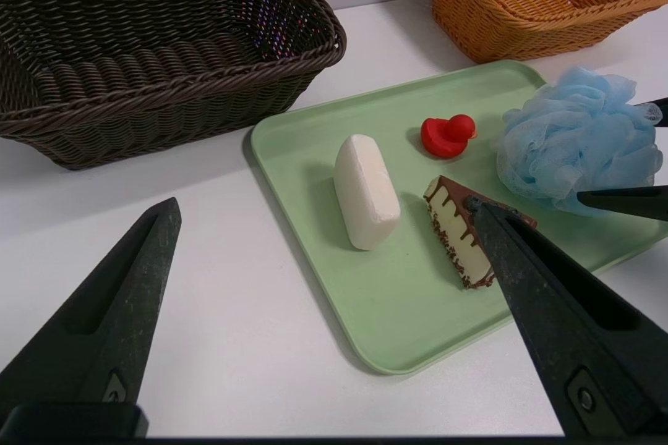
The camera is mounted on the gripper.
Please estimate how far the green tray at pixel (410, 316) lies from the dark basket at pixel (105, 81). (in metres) 0.369 m
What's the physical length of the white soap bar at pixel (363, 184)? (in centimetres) 9.3 cm
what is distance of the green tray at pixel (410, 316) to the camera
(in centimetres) 32.5 cm
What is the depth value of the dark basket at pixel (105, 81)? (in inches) 15.8 in
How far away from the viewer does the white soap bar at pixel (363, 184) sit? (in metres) 0.314 m
